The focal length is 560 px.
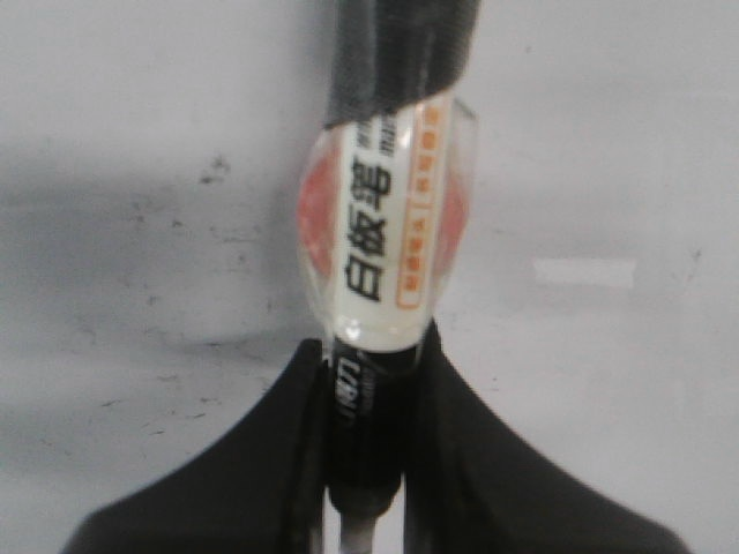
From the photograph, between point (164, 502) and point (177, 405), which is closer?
point (164, 502)

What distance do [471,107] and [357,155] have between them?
0.032 meters

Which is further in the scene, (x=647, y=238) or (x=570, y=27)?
(x=647, y=238)

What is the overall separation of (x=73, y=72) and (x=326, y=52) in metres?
0.045

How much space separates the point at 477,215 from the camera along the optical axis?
0.119 m

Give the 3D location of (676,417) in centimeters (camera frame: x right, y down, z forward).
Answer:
(8.5, 4.6, 15.9)

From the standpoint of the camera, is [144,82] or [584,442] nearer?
[144,82]

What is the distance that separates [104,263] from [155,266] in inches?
0.44

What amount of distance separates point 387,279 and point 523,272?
0.051 meters

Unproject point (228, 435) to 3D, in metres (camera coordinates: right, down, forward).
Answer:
(-0.021, 0.027, 0.083)

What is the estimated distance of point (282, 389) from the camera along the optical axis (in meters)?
0.098

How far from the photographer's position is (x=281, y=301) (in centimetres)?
13.5

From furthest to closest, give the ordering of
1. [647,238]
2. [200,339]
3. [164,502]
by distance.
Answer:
1. [200,339]
2. [647,238]
3. [164,502]

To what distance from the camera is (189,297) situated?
0.440 ft

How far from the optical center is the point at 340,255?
0.295 ft

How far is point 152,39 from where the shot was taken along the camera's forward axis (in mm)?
98

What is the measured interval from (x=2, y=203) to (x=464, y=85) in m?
0.097

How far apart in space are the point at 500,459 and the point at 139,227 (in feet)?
0.288

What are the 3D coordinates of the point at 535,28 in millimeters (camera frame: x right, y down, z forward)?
(28, -37, 95)

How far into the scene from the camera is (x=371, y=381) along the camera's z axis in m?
0.097

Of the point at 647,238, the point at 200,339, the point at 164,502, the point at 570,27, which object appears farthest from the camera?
the point at 200,339

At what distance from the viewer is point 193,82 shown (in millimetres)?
102

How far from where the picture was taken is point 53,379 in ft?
0.502
